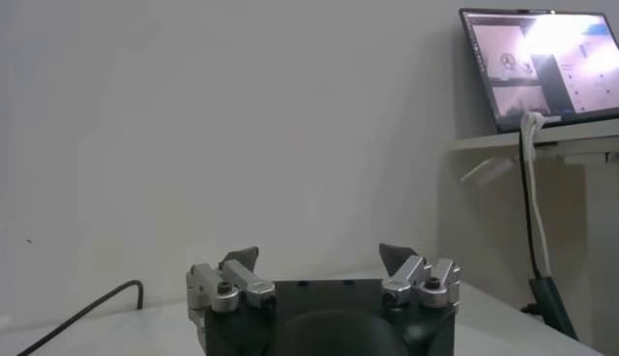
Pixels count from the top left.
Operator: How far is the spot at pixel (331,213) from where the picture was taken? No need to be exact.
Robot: roughly 57 cm
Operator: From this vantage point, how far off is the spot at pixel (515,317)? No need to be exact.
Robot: roughly 38 cm
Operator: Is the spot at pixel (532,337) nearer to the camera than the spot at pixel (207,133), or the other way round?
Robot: the spot at pixel (532,337)
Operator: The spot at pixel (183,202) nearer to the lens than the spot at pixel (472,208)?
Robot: yes
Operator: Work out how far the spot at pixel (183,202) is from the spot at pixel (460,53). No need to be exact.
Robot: roughly 58 cm
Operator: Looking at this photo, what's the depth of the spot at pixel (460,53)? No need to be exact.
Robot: roughly 62 cm
